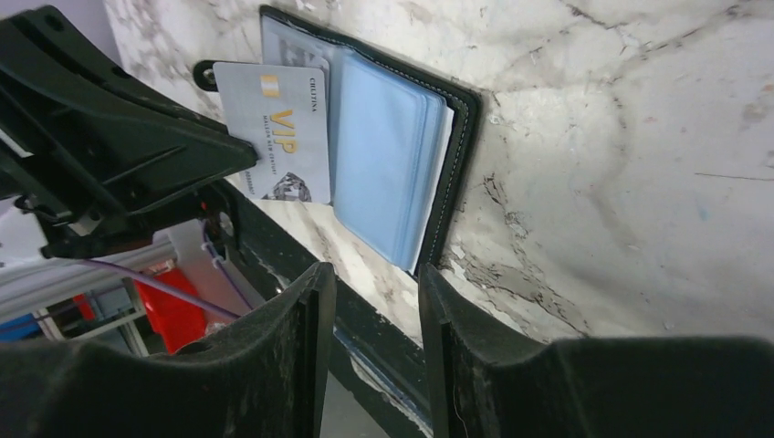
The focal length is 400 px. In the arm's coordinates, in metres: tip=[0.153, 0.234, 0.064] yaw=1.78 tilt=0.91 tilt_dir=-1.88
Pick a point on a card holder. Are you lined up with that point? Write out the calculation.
Card holder: pixel (404, 116)
Going straight down, the gripper lands at: (465, 226)
Error right in the picture ≈ -0.029 m
Error up in the picture ≈ 0.047 m
Picture right, in the arm's axes = (cos(yaw), sin(yaw)) = (cos(1.78), sin(1.78)) = (-0.208, 0.978)
Picture up, in the arm's axes = (-sin(yaw), cos(yaw)) = (-0.978, -0.208)
Move = error right · picture right + error up · picture up = -0.029 · (-0.208, 0.978) + 0.047 · (-0.978, -0.208) = (-0.040, -0.038) m
Goal = tip + move = (0.153, 0.234) + (-0.040, -0.038) = (0.113, 0.196) m
Distance to move = √((-0.040)² + (-0.038)²) = 0.055 m
Lined up (within 0.02 m)? 0.055 ≥ 0.02, so no
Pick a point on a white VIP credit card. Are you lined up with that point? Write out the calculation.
White VIP credit card: pixel (272, 95)
Going straight down, the gripper lands at: (465, 226)
Error right in the picture ≈ -0.100 m
Error up in the picture ≈ 0.051 m
Picture right, in the arm's axes = (cos(yaw), sin(yaw)) = (cos(1.78), sin(1.78)) = (-0.208, 0.978)
Picture up, in the arm's axes = (-sin(yaw), cos(yaw)) = (-0.978, -0.208)
Move = error right · picture right + error up · picture up = -0.100 · (-0.208, 0.978) + 0.051 · (-0.978, -0.208) = (-0.029, -0.108) m
Goal = tip + move = (0.153, 0.234) + (-0.029, -0.108) = (0.124, 0.126) m
Distance to move = √((-0.029)² + (-0.108)²) = 0.112 m
Lined up (within 0.02 m)? 0.112 ≥ 0.02, so no
